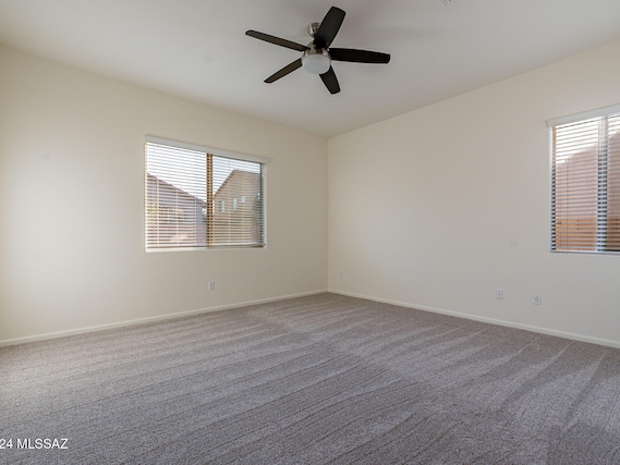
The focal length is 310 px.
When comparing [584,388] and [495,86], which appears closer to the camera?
[584,388]

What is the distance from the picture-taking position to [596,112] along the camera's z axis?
2.91m

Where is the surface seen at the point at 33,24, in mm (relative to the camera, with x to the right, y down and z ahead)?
(-2356, -1778, 2733)

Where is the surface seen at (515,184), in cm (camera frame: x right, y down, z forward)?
(237, -55, 346)

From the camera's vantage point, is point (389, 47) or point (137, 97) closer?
point (389, 47)

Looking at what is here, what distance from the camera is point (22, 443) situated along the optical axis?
1.67 metres

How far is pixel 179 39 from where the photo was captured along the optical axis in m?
2.88

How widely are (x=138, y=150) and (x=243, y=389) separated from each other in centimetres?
310

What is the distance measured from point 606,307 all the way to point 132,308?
16.5ft

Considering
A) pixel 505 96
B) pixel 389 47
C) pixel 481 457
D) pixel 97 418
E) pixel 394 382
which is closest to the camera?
pixel 481 457

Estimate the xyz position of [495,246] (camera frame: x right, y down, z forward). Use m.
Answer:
(2.23, 0.17, 3.64)

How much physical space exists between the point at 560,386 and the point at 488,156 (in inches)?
102

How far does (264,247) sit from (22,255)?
2.78 meters

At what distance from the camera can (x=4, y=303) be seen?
311 centimetres

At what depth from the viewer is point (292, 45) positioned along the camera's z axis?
2.48 m

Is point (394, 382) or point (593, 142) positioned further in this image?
point (593, 142)

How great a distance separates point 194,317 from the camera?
410cm

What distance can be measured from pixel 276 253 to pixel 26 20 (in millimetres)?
3693

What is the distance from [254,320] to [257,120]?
3.03 meters

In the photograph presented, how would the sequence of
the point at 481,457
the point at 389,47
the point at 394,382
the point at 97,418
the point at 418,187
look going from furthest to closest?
the point at 418,187, the point at 389,47, the point at 394,382, the point at 97,418, the point at 481,457

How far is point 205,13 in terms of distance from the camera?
8.33ft

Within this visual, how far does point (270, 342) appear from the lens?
3.13m

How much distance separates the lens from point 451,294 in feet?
13.2
